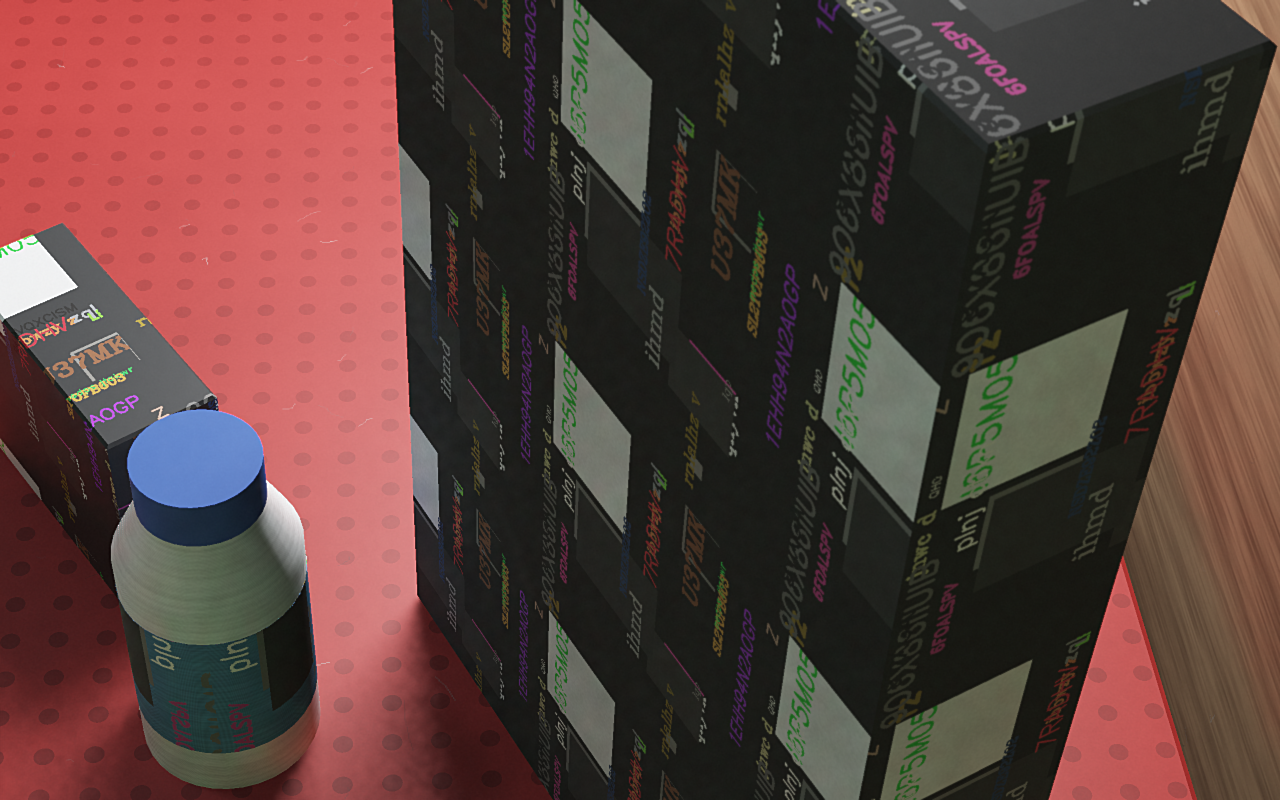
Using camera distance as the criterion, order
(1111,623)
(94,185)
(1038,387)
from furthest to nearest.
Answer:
1. (94,185)
2. (1111,623)
3. (1038,387)

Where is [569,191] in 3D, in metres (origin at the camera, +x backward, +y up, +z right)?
(-0.416, 0.039, -0.013)

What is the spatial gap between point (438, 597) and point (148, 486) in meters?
0.109

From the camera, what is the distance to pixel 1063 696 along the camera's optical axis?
0.414 meters

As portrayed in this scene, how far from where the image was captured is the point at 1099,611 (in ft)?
1.306

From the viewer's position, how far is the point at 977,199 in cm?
29.7

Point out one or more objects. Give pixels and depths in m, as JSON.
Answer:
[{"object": "bottle", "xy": [215, 604], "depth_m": 0.506}]

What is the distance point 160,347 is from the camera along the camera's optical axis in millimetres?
564

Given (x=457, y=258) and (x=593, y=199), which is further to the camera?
(x=457, y=258)

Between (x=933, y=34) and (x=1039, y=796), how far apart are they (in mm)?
186

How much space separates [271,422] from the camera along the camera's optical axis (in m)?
0.642

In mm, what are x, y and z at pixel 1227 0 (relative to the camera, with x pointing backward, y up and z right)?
(-589, 105, 154)

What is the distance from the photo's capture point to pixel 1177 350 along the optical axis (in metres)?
0.352

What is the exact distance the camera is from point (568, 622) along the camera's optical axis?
0.500 m

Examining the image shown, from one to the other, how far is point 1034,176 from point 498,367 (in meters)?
0.201

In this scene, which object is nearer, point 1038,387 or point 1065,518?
point 1038,387

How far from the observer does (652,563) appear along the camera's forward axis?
443mm

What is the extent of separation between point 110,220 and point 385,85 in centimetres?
10.8
